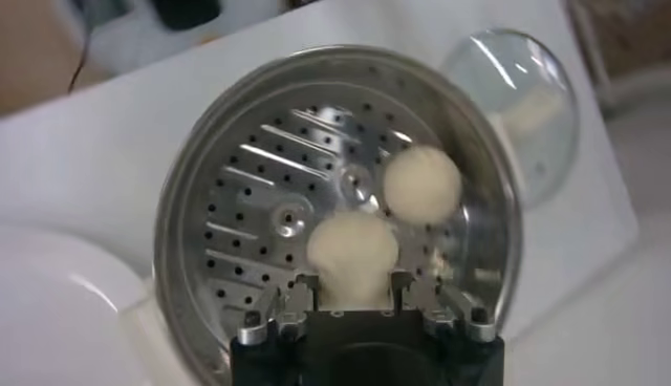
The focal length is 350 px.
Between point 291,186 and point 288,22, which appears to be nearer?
point 291,186

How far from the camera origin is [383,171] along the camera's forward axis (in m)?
0.346

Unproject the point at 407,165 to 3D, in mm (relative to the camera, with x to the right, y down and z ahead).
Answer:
(64, -32, 323)

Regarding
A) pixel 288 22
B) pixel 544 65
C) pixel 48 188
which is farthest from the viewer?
pixel 544 65

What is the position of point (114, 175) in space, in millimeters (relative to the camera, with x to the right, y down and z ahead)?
(-264, -28, 404)

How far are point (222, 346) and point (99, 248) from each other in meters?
0.206

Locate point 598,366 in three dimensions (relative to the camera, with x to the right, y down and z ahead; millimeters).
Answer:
(360, 231, 473)

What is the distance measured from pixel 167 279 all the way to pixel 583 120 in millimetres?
677

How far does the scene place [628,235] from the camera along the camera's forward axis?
0.644 meters

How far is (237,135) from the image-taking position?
303mm

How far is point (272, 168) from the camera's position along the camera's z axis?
0.317m

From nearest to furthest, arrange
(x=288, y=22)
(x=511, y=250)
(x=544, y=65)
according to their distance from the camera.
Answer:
(x=511, y=250), (x=288, y=22), (x=544, y=65)

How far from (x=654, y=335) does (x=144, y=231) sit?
2.287 feet

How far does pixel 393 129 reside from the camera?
13.68 inches

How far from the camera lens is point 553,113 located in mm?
491

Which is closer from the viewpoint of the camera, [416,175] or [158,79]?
[416,175]

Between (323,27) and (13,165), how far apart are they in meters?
0.405

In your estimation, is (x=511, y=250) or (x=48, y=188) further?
(x=48, y=188)

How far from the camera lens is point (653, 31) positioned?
1.721 meters

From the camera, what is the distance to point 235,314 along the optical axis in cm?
31.4

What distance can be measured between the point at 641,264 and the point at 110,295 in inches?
32.46

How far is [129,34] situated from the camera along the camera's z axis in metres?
0.834

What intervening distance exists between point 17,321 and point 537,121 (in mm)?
688
